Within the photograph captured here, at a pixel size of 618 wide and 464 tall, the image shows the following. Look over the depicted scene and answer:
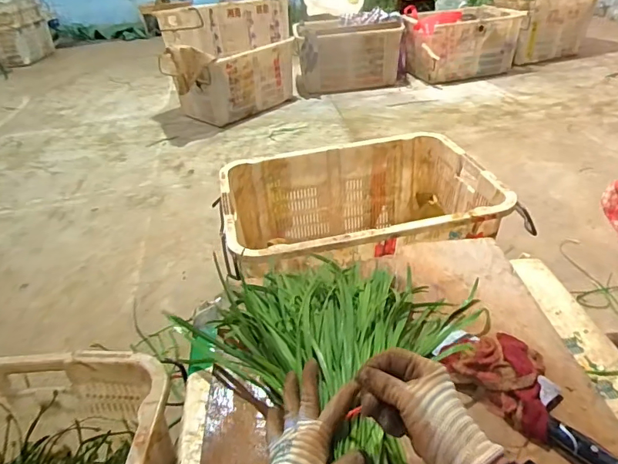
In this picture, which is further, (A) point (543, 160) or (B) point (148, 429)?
(A) point (543, 160)

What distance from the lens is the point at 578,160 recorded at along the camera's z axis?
2.074m

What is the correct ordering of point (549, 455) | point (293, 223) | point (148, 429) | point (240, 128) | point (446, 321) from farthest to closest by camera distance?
point (240, 128), point (293, 223), point (446, 321), point (148, 429), point (549, 455)

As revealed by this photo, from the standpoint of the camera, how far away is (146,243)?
5.866 feet

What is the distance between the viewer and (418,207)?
60.00 inches

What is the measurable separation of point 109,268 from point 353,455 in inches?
54.38

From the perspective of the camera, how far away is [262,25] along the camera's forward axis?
256.3 centimetres

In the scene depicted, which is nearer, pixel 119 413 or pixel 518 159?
pixel 119 413

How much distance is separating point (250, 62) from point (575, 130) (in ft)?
5.930

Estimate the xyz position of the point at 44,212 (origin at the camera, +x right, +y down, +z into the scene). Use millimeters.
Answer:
(-1221, -91, 2067)

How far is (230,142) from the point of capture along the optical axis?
2402mm

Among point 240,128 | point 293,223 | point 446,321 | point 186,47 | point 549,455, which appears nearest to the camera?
point 549,455

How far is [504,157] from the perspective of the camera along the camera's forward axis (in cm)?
212.5

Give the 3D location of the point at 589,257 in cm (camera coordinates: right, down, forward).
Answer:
(91.4, 8.4, 145.8)

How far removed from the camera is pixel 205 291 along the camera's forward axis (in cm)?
154.6

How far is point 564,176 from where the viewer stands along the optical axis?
1.968 m

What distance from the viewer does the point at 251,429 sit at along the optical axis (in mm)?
588

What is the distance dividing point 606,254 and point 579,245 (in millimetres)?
83

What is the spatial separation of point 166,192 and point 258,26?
1175 millimetres

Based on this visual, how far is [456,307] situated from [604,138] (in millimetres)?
2030

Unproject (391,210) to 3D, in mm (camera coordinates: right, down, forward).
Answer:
(286, -73, 1545)

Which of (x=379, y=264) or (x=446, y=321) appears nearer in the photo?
(x=446, y=321)

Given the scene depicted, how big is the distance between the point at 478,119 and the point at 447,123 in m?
0.217
